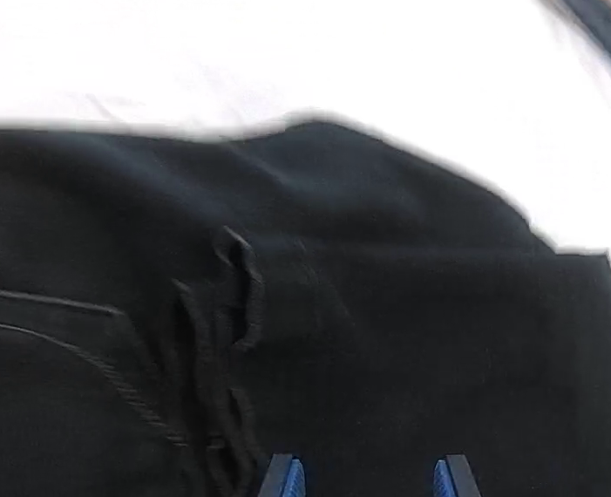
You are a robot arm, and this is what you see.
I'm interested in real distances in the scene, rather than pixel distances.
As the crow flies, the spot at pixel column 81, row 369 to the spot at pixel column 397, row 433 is 11 centimeters.
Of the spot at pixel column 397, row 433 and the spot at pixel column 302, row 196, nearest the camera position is the spot at pixel column 397, row 433.
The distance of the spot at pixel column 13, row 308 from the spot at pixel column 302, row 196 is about 12 centimeters.
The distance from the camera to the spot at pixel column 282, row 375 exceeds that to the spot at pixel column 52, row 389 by 3 centimeters.
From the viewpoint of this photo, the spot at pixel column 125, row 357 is 15 centimeters away.
